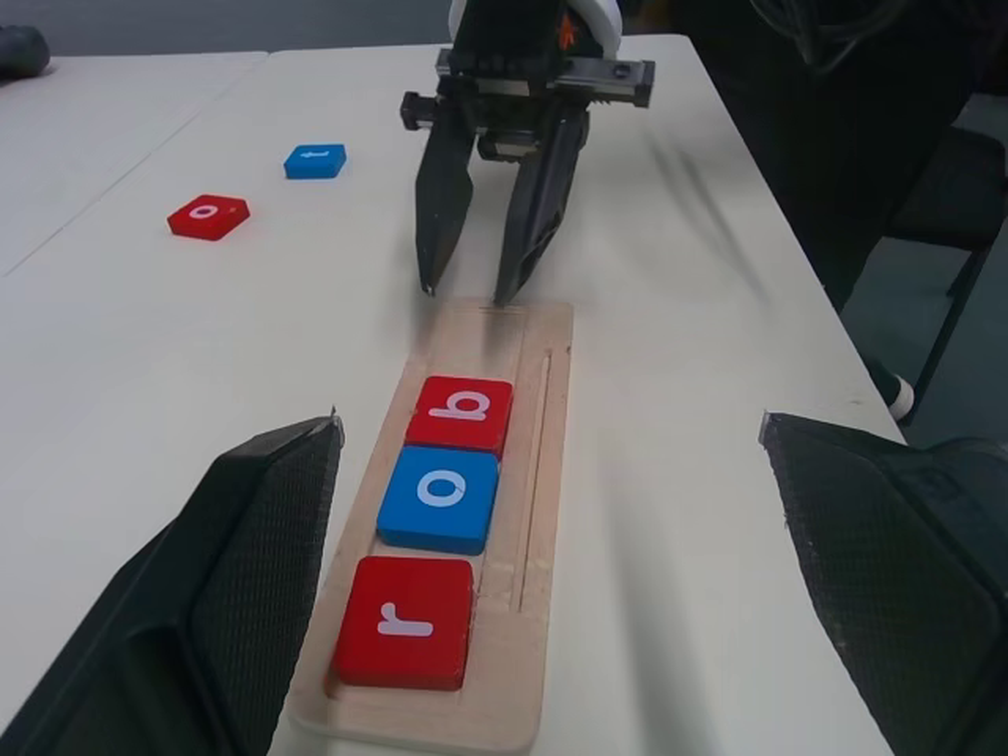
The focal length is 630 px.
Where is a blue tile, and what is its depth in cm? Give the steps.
Position in the image: (438, 495)
Opposite edges: (387, 493), (491, 505)
Span in the image = sqrt((491 - 387)^2 + (505 - 493)^2) = 105 px
Physical span ≈ 3.0 cm
Distance = focal length * physical span / span in the image = 630 * 3.0 / 105 = 18.0 cm
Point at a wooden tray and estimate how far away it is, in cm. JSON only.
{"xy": [520, 345], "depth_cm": 23.7}
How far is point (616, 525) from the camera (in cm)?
18.1
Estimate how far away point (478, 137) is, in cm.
24.6
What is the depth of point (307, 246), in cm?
30.7
